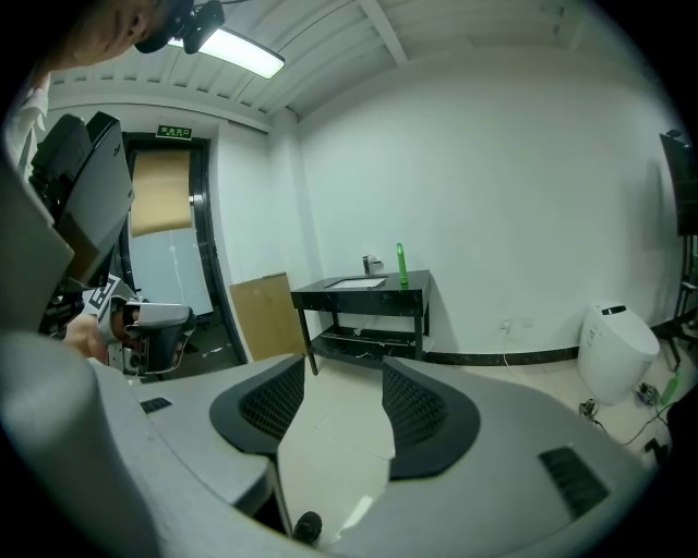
Let me know whether the spot at (454, 174) is farther from the camera than 4.9 feet.
=> No
Tell me how far into the scene the spot at (341, 293) sits, measured from the camera. I need it in feet. Just the number.
=> 3.3
Can you tell how far the spot at (357, 207) is from the camera in feet? Just the number.
=> 4.5
farther from camera: the spot at (395, 349) or the spot at (207, 313)?
=> spot at (207, 313)
I want to know how far the spot at (309, 245) is from the camera. I need it in feet. Just the number.
=> 5.2
Say the depth of the spot at (380, 323). I need it in feet. Just the number.
=> 4.7
